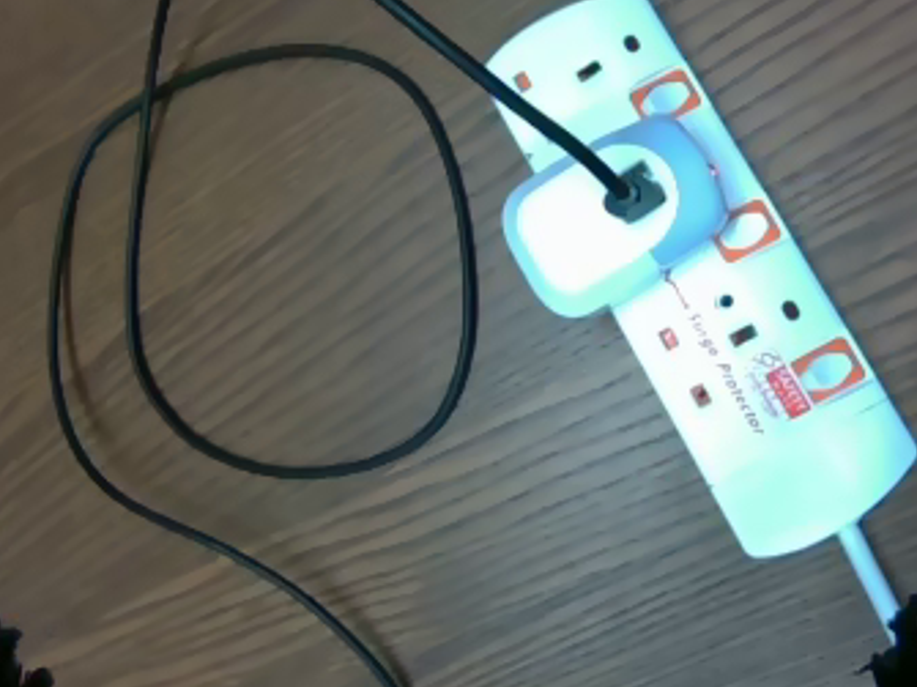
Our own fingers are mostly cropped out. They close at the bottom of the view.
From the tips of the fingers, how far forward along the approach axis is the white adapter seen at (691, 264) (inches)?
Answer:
The fingertips would draw even with the white adapter seen at (691, 264) after a forward move of 8.7 inches.
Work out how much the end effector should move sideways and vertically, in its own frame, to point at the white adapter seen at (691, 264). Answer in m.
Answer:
To line the gripper up with the white adapter seen at (691, 264) in its own frame, it should move 0.082 meters to the right and 0.027 meters down.
